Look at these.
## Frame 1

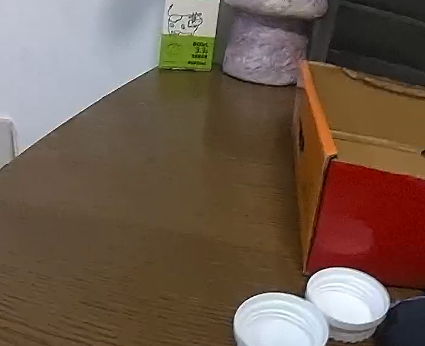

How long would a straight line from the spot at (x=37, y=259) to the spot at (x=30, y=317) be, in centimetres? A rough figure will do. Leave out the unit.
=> 5
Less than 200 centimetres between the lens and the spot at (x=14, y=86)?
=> Yes
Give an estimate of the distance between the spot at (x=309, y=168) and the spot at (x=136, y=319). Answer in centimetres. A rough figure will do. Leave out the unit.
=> 13
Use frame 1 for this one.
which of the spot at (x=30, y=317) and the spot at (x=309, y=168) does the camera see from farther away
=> spot at (x=309, y=168)
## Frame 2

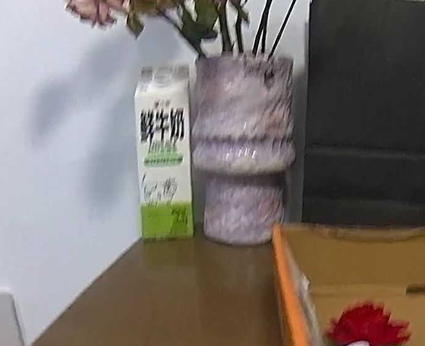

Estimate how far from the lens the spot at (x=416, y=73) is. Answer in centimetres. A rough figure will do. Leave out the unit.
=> 51
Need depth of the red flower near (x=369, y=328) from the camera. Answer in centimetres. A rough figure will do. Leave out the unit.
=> 31
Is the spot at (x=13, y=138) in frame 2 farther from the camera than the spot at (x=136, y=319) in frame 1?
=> Yes
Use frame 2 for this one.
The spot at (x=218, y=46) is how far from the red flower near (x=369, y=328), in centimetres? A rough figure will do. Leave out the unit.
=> 42
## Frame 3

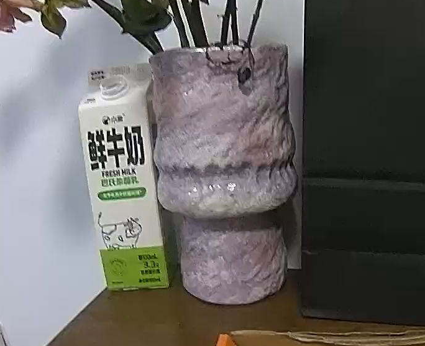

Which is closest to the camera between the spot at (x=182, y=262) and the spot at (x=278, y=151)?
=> spot at (x=278, y=151)
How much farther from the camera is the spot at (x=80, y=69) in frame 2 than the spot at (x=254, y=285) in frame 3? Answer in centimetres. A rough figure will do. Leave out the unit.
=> 31
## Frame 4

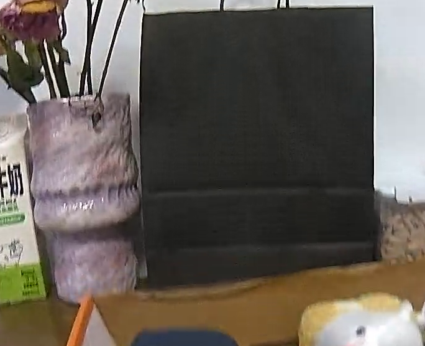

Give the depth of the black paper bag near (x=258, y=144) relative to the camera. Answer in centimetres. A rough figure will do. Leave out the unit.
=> 50
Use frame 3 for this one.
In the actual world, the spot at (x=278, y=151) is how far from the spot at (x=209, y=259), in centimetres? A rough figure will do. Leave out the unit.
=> 12
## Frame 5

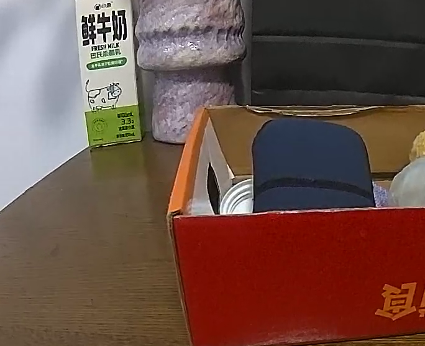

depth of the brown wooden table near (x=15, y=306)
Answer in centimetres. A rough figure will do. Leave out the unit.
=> 26
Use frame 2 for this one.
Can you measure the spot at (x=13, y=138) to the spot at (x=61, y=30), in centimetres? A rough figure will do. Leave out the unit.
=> 21
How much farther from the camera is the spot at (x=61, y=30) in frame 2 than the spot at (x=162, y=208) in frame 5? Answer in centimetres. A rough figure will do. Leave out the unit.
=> 35
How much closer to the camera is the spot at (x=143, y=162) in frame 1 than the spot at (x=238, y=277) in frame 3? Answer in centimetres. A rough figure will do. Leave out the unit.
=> 6
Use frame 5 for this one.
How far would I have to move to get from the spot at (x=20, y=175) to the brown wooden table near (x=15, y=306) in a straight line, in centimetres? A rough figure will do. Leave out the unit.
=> 56
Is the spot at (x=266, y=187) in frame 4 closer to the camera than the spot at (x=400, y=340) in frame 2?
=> No
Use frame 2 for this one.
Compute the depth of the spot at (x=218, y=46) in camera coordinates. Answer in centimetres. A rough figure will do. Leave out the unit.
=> 60
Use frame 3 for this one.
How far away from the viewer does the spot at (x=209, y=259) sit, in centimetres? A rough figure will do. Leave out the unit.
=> 43
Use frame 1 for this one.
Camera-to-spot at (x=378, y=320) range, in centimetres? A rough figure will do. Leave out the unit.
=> 20
